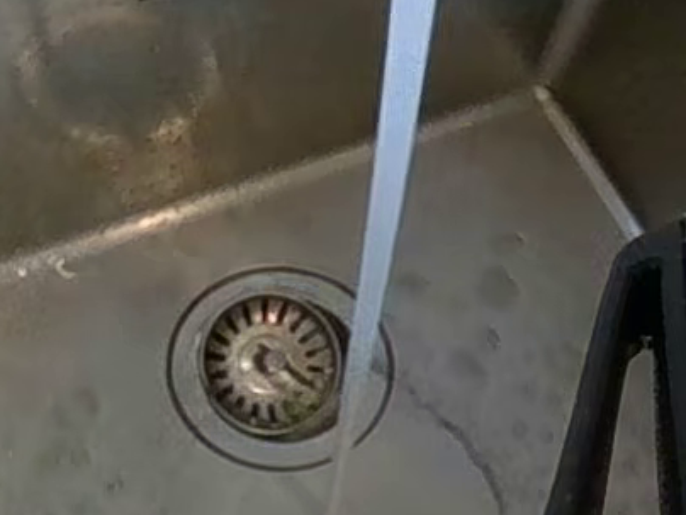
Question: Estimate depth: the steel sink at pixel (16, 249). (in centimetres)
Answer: 59.1

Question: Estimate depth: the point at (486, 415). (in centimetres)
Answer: 58.7

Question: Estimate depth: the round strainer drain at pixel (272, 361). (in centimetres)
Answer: 58.6

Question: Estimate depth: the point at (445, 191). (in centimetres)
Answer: 65.4

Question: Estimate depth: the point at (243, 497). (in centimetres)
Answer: 54.8

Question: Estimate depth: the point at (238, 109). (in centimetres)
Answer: 58.2

